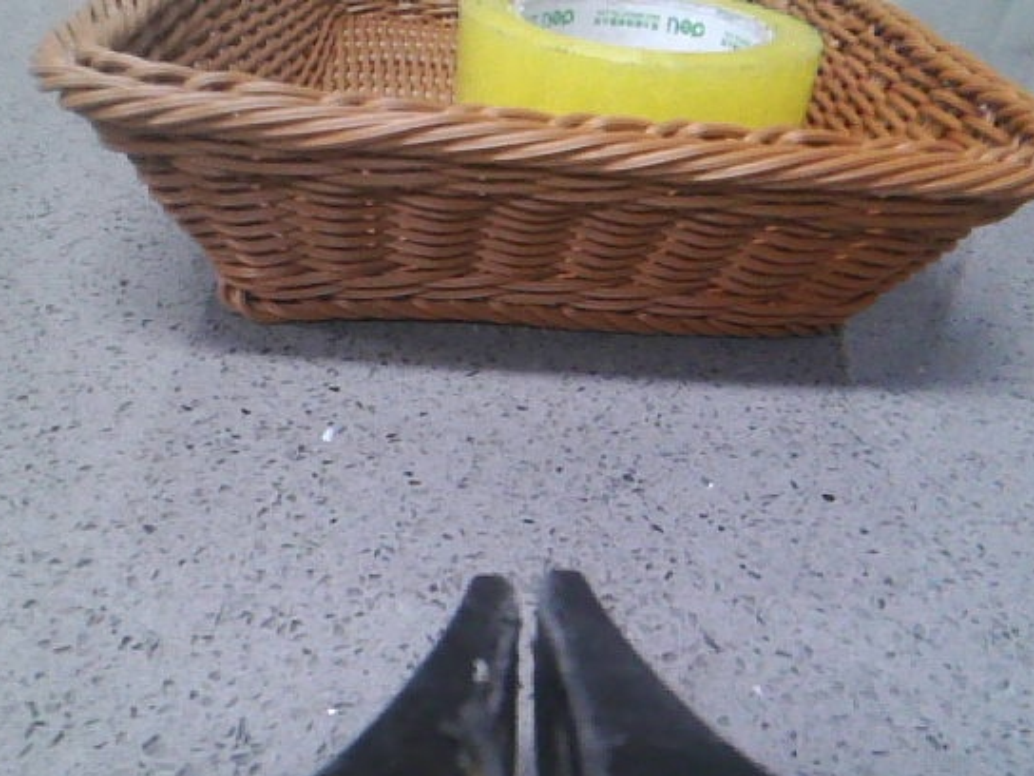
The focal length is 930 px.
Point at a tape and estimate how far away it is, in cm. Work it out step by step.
Position in the image: (734, 61)
Edges: (459, 44), (816, 68)
Span in the image = sqrt((816 - 459)^2 + (68 - 44)^2) = 358 px
True span: about 10.4 cm
Depth = focal length * true span / span in the image = 930 * 10.4 / 358 = 27.0 cm
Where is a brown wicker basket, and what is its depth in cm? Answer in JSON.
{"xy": [293, 128], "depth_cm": 18.6}
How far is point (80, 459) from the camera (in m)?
0.199
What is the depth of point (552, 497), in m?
0.203
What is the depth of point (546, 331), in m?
0.259
